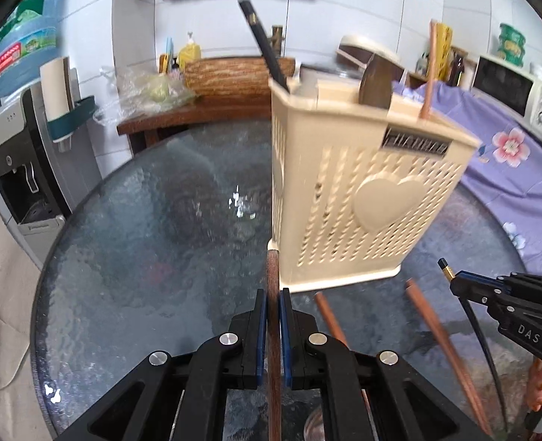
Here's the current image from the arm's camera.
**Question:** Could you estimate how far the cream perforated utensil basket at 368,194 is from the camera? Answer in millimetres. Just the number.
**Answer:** 120

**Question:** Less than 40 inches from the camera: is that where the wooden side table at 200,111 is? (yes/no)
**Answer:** yes

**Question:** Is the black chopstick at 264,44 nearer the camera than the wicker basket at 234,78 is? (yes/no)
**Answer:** yes

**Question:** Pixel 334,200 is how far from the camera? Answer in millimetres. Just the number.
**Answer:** 122

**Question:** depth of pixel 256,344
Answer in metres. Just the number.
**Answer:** 0.076

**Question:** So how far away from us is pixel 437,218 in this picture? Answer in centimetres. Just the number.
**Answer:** 28.5

